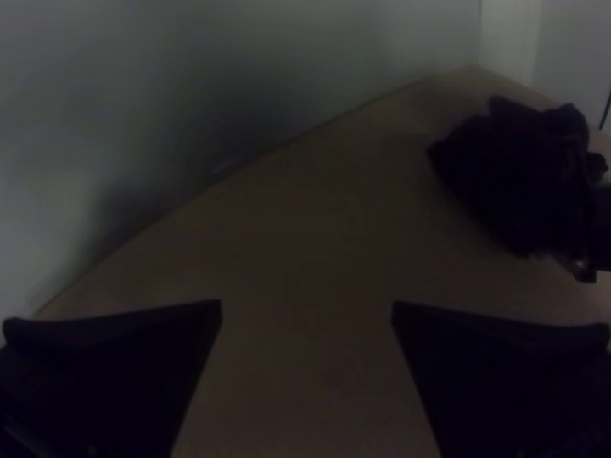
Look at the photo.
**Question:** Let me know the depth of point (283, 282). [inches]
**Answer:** 11.6

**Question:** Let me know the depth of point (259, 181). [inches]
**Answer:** 15.7

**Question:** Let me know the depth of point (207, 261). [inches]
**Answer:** 12.8

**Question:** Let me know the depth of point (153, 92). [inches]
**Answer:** 14.8

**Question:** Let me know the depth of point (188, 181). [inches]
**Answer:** 19.9

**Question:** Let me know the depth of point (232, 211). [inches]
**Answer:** 14.6

